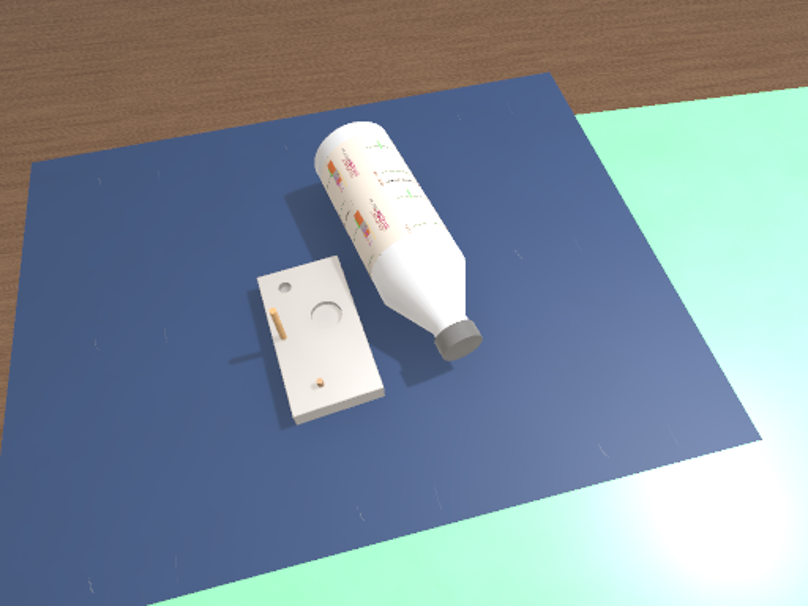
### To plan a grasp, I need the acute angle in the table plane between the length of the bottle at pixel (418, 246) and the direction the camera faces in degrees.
24 deg

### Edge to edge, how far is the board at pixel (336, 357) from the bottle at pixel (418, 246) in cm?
1.6 centimeters

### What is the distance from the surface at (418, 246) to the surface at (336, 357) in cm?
9.6 centimeters

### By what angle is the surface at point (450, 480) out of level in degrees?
0 deg

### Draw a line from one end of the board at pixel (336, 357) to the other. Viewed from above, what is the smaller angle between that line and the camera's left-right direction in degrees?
71 deg

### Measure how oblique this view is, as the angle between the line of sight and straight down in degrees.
30 deg

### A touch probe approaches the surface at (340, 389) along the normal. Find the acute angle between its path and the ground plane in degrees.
90 deg

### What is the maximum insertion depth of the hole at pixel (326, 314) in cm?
0.4 centimeters

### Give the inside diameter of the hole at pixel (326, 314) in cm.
2.3 centimeters

